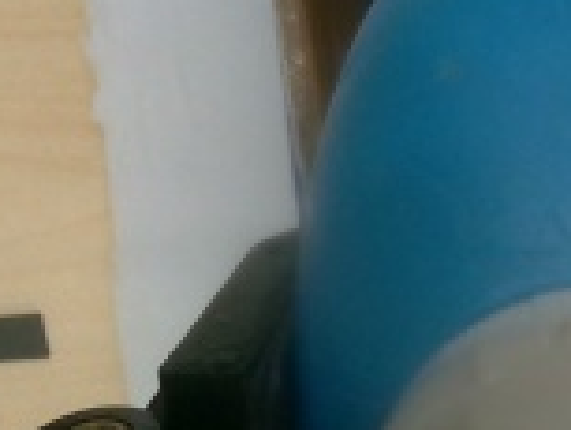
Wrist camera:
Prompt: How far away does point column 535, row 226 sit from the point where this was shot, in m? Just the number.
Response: 0.06

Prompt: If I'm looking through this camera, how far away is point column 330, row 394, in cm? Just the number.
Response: 8

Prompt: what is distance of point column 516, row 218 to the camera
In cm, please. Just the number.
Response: 6

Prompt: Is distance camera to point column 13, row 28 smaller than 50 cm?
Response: Yes

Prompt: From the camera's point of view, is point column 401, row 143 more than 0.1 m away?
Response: No

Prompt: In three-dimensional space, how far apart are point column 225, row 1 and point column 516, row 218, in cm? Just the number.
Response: 29

